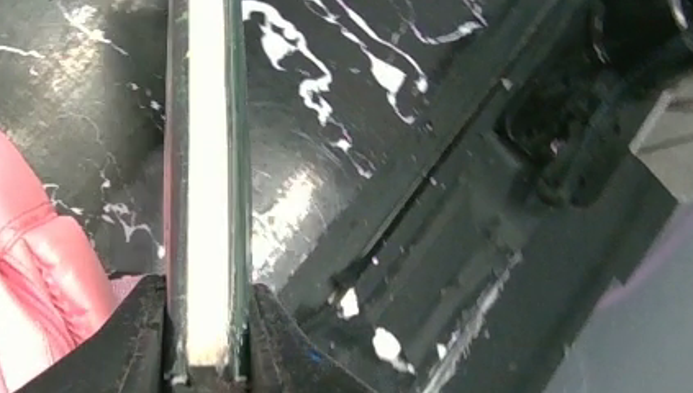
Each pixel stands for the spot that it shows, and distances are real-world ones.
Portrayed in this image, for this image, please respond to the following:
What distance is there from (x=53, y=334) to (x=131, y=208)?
0.109 meters

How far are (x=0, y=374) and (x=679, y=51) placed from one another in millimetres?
342

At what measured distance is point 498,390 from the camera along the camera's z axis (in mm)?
384

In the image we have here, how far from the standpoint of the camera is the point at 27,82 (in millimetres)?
304

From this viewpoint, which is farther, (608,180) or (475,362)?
(608,180)

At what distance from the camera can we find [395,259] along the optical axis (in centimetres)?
37.4

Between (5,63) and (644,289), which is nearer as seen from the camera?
(5,63)

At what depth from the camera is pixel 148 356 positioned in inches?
3.74

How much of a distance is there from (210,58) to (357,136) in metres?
0.235

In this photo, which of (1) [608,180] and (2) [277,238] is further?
(1) [608,180]

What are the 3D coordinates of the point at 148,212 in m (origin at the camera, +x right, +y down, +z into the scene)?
(-0.092, 0.007, 0.320)

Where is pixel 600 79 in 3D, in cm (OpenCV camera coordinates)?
(13.7, -6.5, 42.3)

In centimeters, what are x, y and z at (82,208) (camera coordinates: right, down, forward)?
(-12.0, 0.6, 30.8)

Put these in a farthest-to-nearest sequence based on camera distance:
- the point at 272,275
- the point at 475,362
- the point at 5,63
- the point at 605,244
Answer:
the point at 605,244 → the point at 475,362 → the point at 272,275 → the point at 5,63

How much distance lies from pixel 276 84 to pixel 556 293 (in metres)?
0.189

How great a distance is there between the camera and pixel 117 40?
1.062 feet

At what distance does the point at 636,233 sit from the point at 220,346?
36.3 centimetres

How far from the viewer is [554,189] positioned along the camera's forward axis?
0.402 metres

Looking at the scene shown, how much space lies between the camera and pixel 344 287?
1.183 ft

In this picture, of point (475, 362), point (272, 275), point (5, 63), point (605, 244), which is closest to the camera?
point (5, 63)

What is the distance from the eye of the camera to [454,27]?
401mm

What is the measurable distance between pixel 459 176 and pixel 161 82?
166 millimetres

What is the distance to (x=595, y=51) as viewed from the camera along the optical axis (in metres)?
0.419
